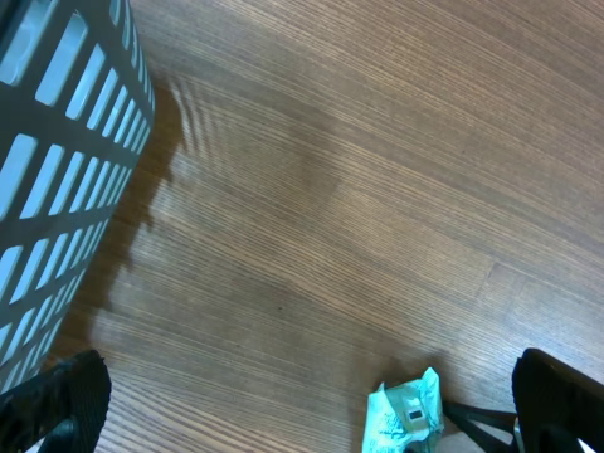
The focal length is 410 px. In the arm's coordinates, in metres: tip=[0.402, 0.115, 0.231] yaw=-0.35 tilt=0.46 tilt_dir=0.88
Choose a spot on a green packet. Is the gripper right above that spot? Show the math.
Green packet: at (407, 413)
Spot straight below the gripper: (264, 261)
Error right in the image ≈ 0.112 m
Error up in the image ≈ -0.119 m
Image right, in the arm's axes = (cos(yaw), sin(yaw)) = (cos(-0.35), sin(-0.35)) = (0.939, -0.343)
Image up, in the arm's axes = (-sin(yaw), cos(yaw)) = (0.343, 0.939)
Move = error right · image right + error up · image up = 0.112 · (0.939, -0.343) + (-0.119) · (0.343, 0.939) = (0.064, -0.150) m
Target = tip + move = (0.402, 0.115) + (0.064, -0.150) = (0.466, -0.035) m
Distance to move = √(0.064² + (-0.150)²) = 0.163 m
Lined up (within 0.02 m)? 0.163 ≥ 0.02, so no
